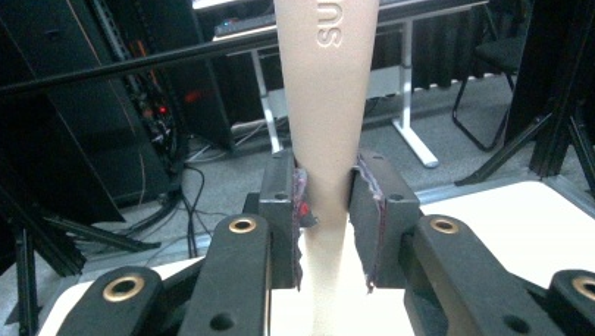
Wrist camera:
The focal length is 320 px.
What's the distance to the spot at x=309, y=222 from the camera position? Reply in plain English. The depth of the spot at x=309, y=222 is 0.105 meters.
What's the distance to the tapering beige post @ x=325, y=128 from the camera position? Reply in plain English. The depth of the tapering beige post @ x=325, y=128 is 0.087 meters.
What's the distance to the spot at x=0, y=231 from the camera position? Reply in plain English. The depth of the spot at x=0, y=231 is 1.214 meters.
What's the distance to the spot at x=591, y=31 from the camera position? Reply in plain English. The depth of the spot at x=591, y=31 is 1.072 meters.
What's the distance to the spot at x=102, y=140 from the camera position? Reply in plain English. The depth of the spot at x=102, y=140 is 1.425 meters.
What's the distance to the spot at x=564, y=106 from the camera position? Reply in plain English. The depth of the spot at x=564, y=106 is 1.228 meters.
